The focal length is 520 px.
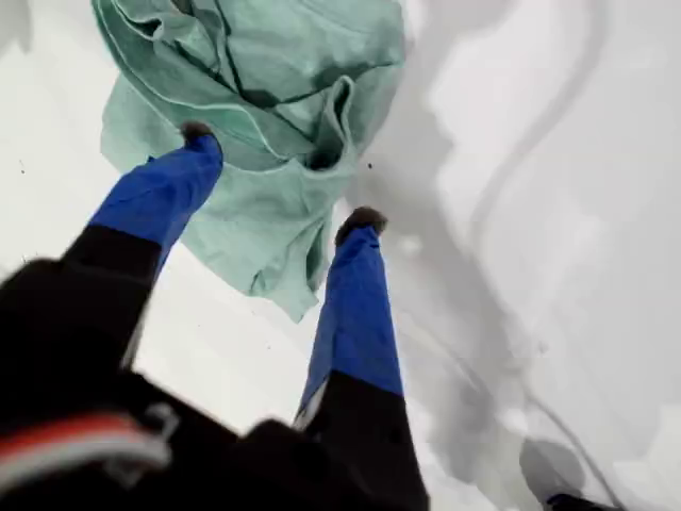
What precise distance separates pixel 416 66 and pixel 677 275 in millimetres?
160

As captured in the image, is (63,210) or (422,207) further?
(63,210)

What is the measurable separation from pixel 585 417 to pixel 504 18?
0.208m

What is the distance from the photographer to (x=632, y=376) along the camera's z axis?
0.870 ft

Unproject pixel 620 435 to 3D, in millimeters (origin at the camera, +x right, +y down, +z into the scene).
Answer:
(148, 95, 276)

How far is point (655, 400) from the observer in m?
0.263

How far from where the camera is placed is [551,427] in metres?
0.291

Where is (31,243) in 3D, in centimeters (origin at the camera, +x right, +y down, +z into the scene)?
(-25.0, -1.0, 43.0)

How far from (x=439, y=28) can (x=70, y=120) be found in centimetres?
26.4

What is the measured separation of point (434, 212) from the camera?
28.4 cm

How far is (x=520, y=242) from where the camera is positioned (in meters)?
0.270

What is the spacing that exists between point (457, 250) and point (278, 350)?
5.70 inches

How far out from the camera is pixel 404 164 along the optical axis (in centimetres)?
28.3

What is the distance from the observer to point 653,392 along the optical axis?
0.263m

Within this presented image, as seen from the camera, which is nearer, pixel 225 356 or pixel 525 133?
pixel 525 133

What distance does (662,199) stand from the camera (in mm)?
239

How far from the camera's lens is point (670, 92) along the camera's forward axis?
0.226 metres

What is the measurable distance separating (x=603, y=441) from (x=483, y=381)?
67 mm

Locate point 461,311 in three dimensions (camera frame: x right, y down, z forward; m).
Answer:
(0.070, 0.032, 0.295)

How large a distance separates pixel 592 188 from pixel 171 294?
0.284 meters
